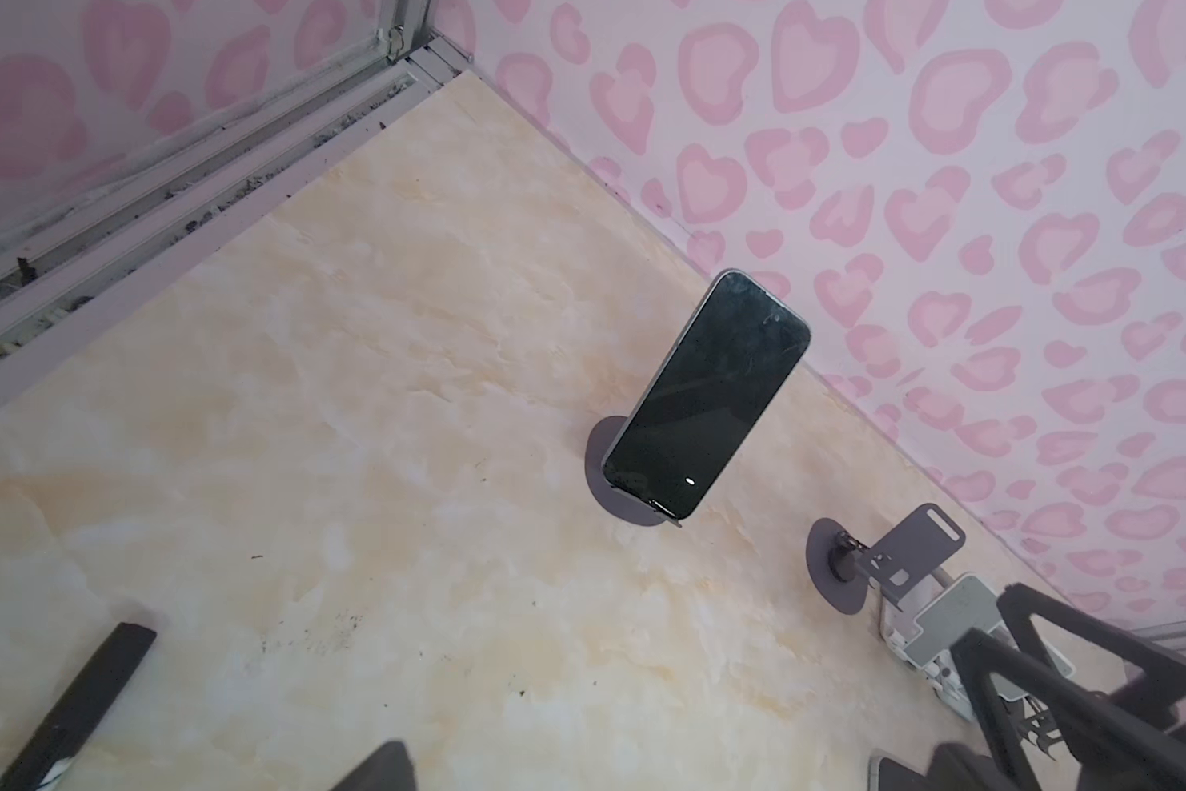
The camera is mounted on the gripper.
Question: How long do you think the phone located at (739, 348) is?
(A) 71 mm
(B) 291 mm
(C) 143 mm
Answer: C

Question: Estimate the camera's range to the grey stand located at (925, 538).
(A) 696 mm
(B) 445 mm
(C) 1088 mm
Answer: B

